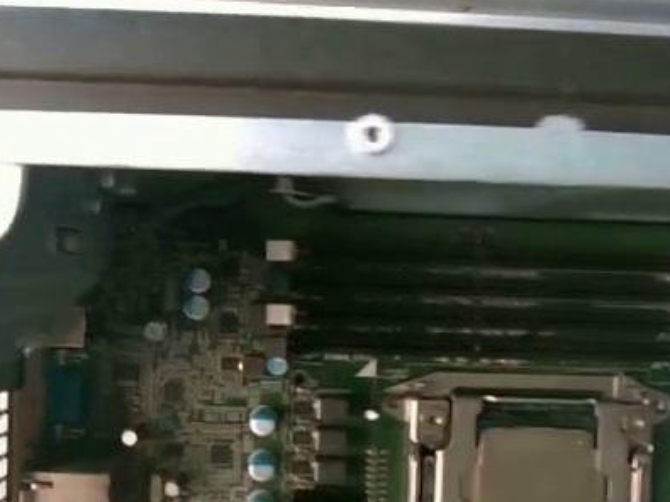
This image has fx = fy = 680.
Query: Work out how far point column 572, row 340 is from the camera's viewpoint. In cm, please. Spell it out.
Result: Twenty-four centimetres
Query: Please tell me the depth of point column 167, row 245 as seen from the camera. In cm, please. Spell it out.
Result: Twenty-two centimetres
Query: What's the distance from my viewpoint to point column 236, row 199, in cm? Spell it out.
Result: Twenty-two centimetres
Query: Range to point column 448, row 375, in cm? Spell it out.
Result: Twenty-three centimetres
